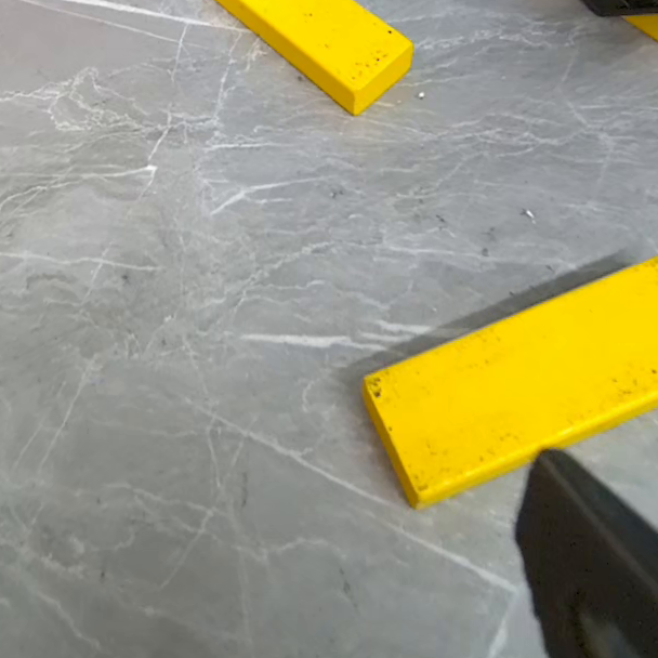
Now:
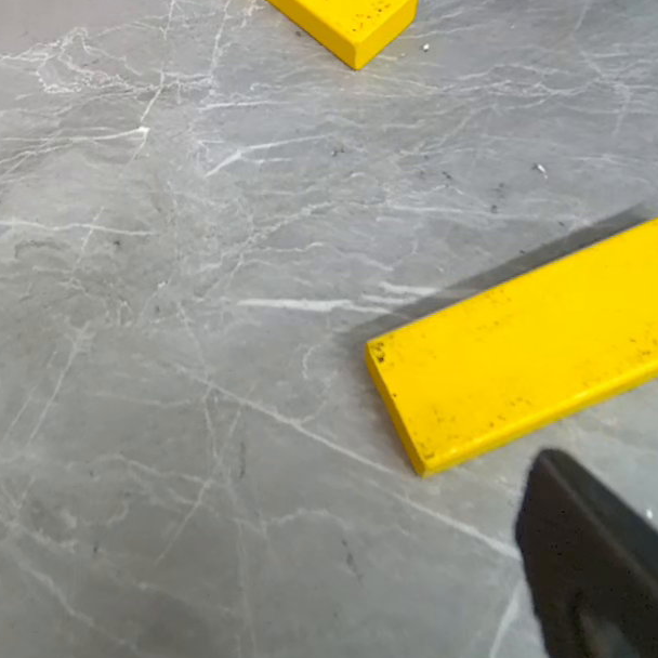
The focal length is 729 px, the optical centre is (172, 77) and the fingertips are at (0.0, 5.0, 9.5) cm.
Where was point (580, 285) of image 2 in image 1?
[565, 326]
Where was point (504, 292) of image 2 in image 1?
[494, 332]
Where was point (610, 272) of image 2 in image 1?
[594, 314]
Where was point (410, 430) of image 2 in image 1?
[405, 462]
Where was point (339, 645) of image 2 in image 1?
out of view
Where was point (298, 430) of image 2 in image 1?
[297, 461]
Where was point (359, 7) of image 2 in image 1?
[358, 55]
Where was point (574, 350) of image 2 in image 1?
[559, 388]
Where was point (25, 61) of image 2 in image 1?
[37, 99]
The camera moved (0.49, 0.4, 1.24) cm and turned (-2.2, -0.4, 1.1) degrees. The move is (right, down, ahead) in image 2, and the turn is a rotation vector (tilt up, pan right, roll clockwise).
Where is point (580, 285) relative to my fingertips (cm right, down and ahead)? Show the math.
Match in image 1: (565, 326)
Lens distortion: small
With the camera's turn undone = (565, 326) rotated by (2.2, 0.4, -1.1) degrees = (571, 288)
Shift in x = 571 − 580 = -9 px, too small to triangulate
Depth by eye ≈ 18.3 cm
Right of the camera ≈ 10.3 cm
Down from the camera ≈ 4.9 cm
Offset = (right, down, depth) − fingertips = (10.3, 4.9, 18.3) − (0.0, 5.0, 9.5) = (10.3, -0.1, 8.8) cm
Between the fingers? no
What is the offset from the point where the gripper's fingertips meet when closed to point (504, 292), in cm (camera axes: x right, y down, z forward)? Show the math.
Match in image 1: (494, 332)
Lens distortion: small
With the camera's turn undone = (494, 332) rotated by (2.2, 0.4, -1.1) degrees = (501, 296)
Shift in y = 296 − 292 = 4 px, too small to triangulate
Depth by eye ≈ 18.5 cm
Right of the camera ≈ 8.5 cm
Down from the camera ≈ 5.1 cm
Offset = (right, down, depth) − fingertips = (8.5, 5.1, 18.5) − (0.0, 5.0, 9.5) = (8.5, 0.1, 9.0) cm
Between the fingers? no
